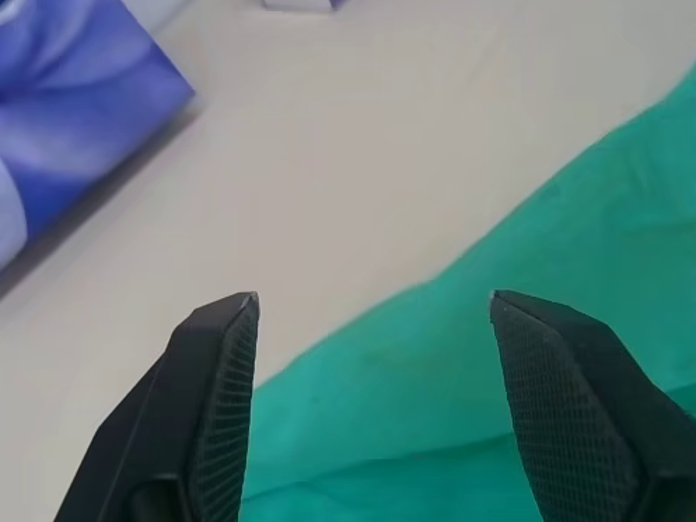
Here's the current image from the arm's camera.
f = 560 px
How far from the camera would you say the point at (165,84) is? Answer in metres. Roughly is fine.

0.42 m

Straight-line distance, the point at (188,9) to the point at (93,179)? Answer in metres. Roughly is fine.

0.31 m

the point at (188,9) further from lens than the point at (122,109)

Yep

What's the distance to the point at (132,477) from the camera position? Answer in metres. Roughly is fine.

0.06 m

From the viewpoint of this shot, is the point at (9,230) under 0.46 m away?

Yep

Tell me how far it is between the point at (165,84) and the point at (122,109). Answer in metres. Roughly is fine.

0.04 m

